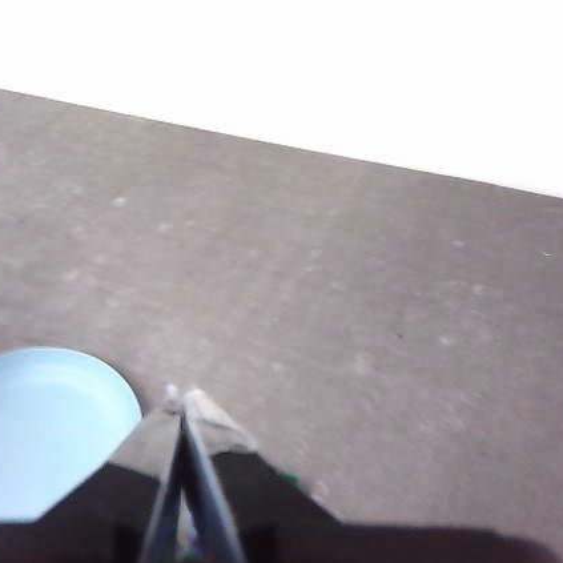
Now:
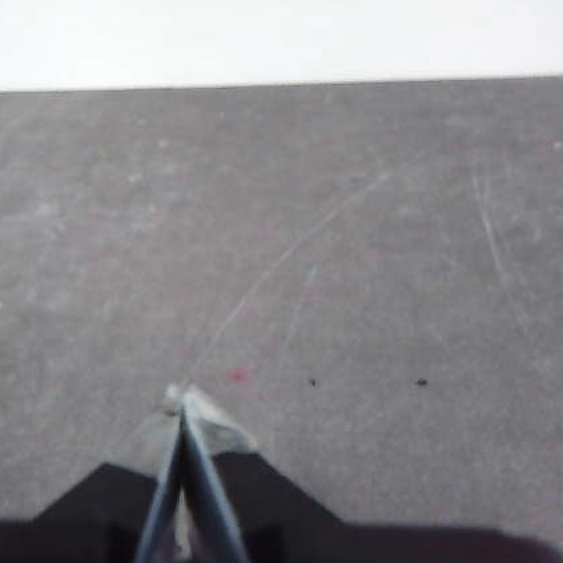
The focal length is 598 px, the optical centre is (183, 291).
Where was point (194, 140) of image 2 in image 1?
[516, 293]
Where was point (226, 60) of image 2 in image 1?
out of view
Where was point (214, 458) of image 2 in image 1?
on the gripper
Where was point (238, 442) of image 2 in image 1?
on the gripper
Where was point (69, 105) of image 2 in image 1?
[386, 194]
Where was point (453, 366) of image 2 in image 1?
out of view
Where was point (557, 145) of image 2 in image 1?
out of view
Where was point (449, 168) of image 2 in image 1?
out of view
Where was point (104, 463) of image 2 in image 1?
on the gripper
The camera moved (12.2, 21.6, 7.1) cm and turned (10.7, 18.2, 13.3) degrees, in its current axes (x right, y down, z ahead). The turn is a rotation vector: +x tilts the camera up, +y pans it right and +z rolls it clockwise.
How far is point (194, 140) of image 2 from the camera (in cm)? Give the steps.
In image 1: (516, 293)
Lens distortion: small
Corrected for the turn = (516, 293) rotated by (-10.7, -18.2, -13.3) degrees = (306, 351)
Shift in y = 351 - 140 = 211 px
Pixels from centre = 351 - 291 = 60 px
Depth = (focal length × move down - pixels from centre × move ahead) / shift = (598 × 21.6 - 60 × 7.1) / 211 = (12916.8 - 426) / 211 = 12490.8 / 211 = 59.2 cm
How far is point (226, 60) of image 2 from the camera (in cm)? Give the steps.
In image 1: out of view, so can't triangulate
Estimated depth ≈ 73.2 cm
